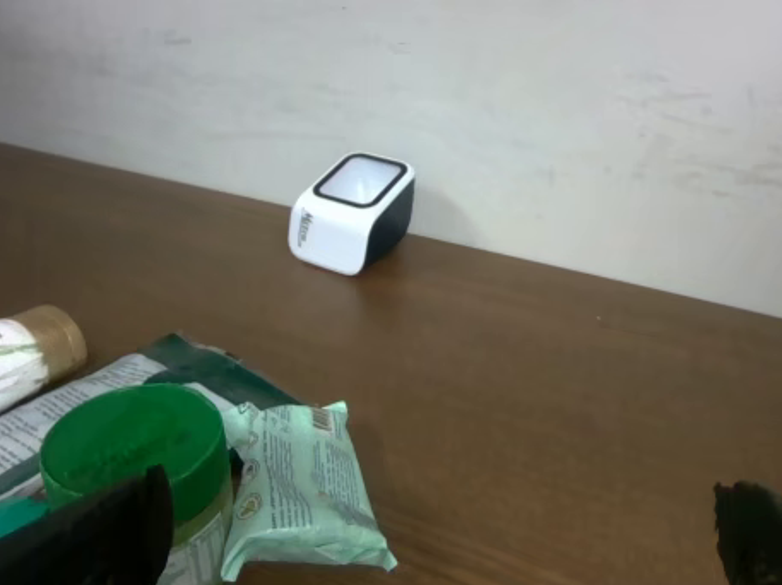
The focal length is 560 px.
Which gripper side, left or right, should face away from the green lid for a sideways push, as the camera sees it?
Options: left | right
right
If the gripper drifted off the green lid and ended up over the pale green wipes packet at (303,512), which way did it drift, right or left?
Options: left | right
right
